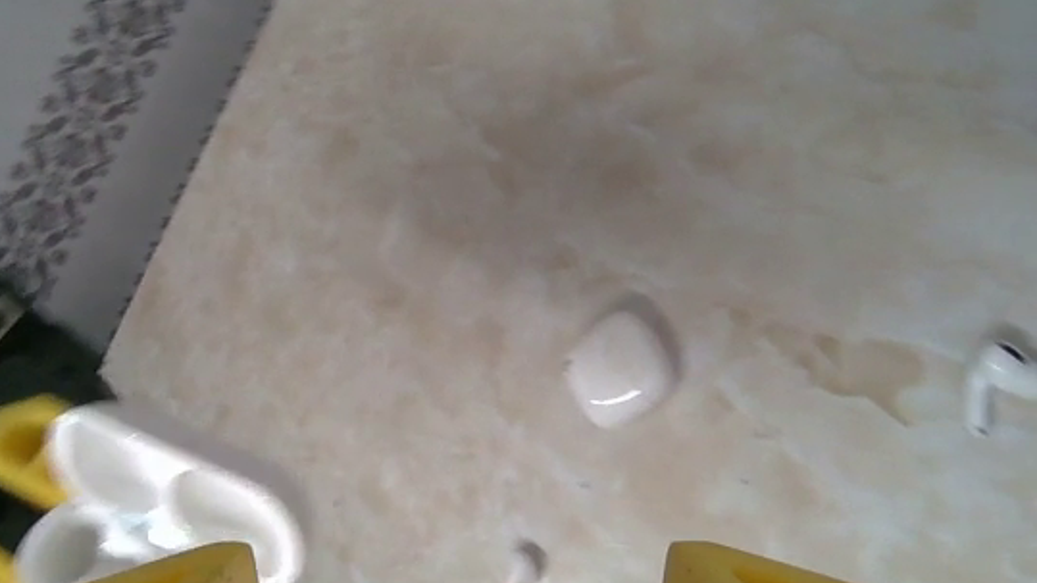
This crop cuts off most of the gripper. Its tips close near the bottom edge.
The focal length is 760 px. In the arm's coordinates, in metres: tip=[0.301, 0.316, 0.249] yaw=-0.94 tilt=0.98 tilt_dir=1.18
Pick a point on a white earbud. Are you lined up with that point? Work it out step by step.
White earbud: pixel (1001, 366)
Spot straight below the gripper: (865, 563)
Gap right in the image ≈ 0.054 m
Gap up in the image ≈ 0.064 m
Image right, in the arm's axes = (cos(yaw), sin(yaw)) = (cos(-0.94), sin(-0.94)) = (0.590, -0.808)
Image up, in the arm's axes = (-sin(yaw), cos(yaw)) = (0.808, 0.590)
Move = gap right · image right + gap up · image up = 0.054 · (0.590, -0.808) + 0.064 · (0.808, 0.590) = (0.084, -0.006) m
Goal = tip + move = (0.301, 0.316) + (0.084, -0.006) = (0.385, 0.310) m
Distance to move = √(0.084² + (-0.006)²) = 0.084 m
Lined up (within 0.02 m)? 0.084 ≥ 0.02, so no
